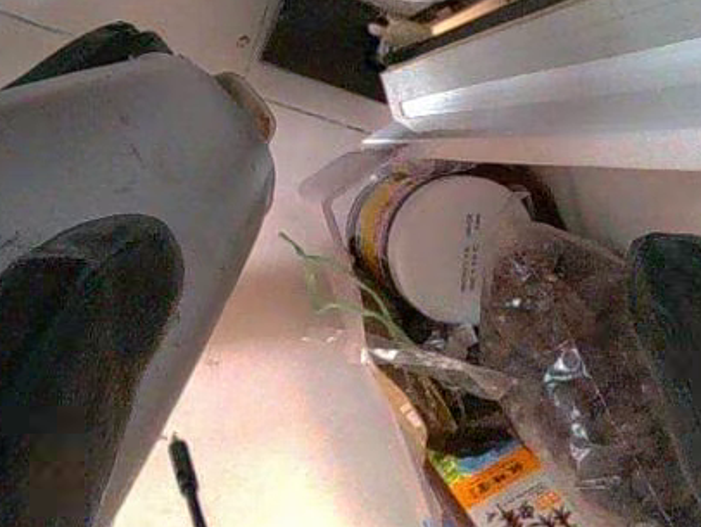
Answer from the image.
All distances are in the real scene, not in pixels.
The vector from pixel (287, 82) to pixel (259, 355) has a length of 242 millimeters.
A straight line from pixel (494, 0) to pixel (247, 358) would be 381 millimeters long.
Straight-line distance, pixel (506, 0) to pixel (567, 49): 88 millimeters.
The scene depth at pixel (259, 355) is 620 millimeters.
Of pixel (287, 82) and pixel (494, 0), nearest the camera position is pixel (494, 0).
The distance from the camera to pixel (247, 358) exceeds that to pixel (506, 0) by 282 millimeters.
The distance from the camera to pixel (613, 66) comes out to 236 millimeters.
Along the camera's viewing axis, pixel (567, 49) is 263 millimeters out.
